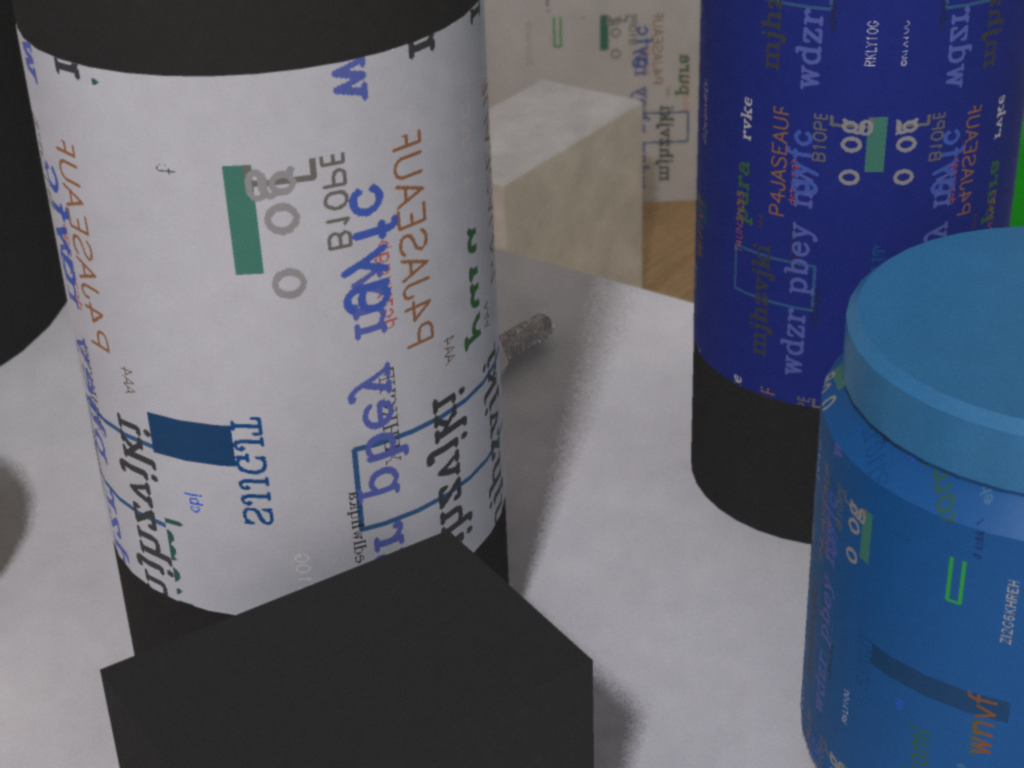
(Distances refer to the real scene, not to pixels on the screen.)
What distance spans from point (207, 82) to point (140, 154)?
2.0 centimetres

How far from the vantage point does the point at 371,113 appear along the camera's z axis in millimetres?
298

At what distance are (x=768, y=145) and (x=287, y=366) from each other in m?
0.130

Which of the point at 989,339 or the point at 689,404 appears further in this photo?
the point at 689,404

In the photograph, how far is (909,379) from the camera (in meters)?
0.294

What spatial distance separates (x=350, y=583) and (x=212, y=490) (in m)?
0.036

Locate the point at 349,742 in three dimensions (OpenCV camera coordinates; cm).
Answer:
(-2.7, 5.9, 27.9)

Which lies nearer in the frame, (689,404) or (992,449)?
(992,449)

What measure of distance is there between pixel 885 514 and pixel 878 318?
37 millimetres

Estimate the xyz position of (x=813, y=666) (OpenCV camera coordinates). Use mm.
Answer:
(61, 57, 345)

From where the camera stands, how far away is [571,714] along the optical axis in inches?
11.74

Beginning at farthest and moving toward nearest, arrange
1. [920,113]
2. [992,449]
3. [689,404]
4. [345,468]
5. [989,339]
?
1. [689,404]
2. [920,113]
3. [345,468]
4. [989,339]
5. [992,449]

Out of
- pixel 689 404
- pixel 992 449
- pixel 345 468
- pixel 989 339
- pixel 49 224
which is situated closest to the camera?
pixel 992 449

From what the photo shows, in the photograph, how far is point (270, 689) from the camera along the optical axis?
291 mm

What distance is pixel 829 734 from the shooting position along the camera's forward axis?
13.43 inches

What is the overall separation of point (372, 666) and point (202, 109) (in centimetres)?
10.0

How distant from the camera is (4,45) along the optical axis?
497 mm

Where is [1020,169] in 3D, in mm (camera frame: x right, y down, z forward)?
(475, -200, 1592)

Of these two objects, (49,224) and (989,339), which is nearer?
(989,339)

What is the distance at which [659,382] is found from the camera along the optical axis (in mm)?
500

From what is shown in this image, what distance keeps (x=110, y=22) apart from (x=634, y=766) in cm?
18.6

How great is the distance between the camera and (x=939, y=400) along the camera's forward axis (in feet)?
0.947

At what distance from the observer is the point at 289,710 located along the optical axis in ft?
0.940
